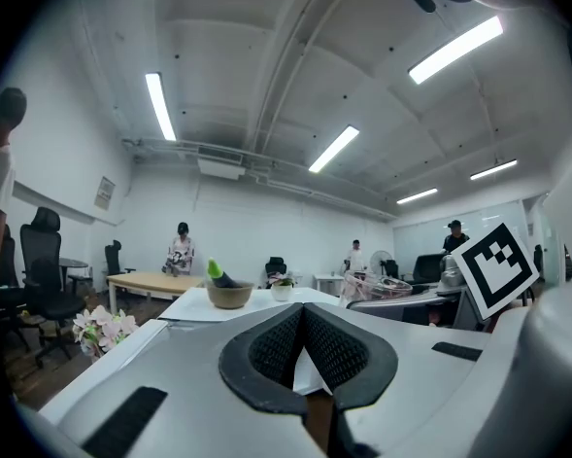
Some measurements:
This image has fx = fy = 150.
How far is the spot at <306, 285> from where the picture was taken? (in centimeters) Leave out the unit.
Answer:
369.8
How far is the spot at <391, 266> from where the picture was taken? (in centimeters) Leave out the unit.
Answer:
386.5
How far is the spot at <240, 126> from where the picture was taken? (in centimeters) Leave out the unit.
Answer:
246.8
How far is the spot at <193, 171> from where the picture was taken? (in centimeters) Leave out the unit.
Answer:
328.2
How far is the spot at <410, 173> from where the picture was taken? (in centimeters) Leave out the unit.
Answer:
354.8
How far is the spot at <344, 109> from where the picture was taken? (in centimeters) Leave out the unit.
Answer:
215.2
